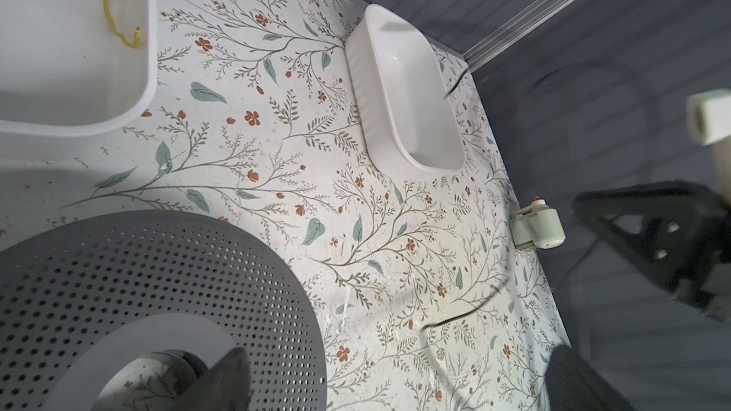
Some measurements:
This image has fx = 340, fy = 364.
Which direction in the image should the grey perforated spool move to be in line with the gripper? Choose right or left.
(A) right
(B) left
(A) right
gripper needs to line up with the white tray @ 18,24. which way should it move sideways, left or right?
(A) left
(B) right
(A) left
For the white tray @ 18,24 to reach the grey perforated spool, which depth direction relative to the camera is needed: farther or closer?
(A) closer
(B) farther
(A) closer
